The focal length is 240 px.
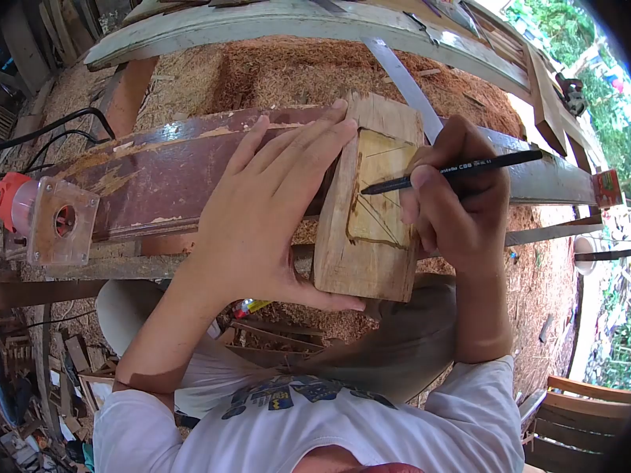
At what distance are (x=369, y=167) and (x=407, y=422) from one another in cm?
25.9

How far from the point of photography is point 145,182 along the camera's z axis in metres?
0.197

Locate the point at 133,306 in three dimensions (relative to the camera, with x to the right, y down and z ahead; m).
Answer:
(-0.268, 0.102, 0.273)

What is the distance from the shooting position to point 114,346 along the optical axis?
25.9cm

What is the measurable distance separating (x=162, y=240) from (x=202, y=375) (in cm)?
23.5

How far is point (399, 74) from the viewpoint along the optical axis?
0.869 ft

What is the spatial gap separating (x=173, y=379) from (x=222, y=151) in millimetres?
289

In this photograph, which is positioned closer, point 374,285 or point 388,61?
point 374,285

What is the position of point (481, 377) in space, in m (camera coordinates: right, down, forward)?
(0.222, 0.180, 0.221)

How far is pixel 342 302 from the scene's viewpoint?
18.1 cm

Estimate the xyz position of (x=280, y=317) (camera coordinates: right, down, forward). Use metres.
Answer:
(-0.117, 0.272, 0.779)

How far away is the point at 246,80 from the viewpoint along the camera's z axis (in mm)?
683

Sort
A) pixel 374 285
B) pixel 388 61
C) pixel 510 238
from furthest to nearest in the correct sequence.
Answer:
pixel 510 238
pixel 388 61
pixel 374 285

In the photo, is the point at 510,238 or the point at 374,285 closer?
the point at 374,285

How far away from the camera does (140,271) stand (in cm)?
23.4

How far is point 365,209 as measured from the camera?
0.586 feet

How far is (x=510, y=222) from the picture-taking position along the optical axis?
0.887 m

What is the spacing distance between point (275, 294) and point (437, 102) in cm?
95.7

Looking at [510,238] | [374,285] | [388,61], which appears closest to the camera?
[374,285]

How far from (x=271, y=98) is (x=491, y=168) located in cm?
76.0

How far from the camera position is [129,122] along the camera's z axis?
313 millimetres

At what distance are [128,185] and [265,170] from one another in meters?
0.157
